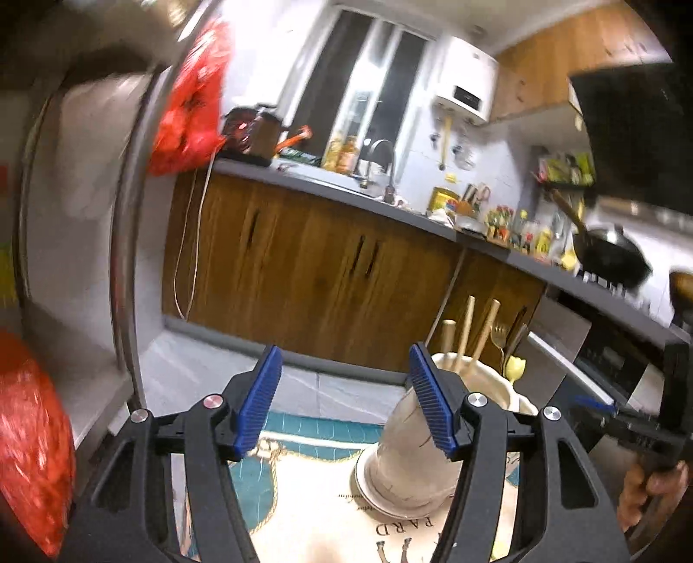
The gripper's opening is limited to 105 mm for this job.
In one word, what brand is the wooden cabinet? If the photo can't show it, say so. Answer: Unknown
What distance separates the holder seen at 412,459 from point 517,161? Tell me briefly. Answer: About 66.3 inches apart.
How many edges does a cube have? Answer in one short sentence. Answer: A cube has twelve edges.
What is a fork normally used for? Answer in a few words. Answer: Picking up and eating food
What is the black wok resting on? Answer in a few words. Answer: On the stove
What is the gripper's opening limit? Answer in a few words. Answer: 105 mm
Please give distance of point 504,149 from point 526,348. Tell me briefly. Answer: About 47.7 inches.
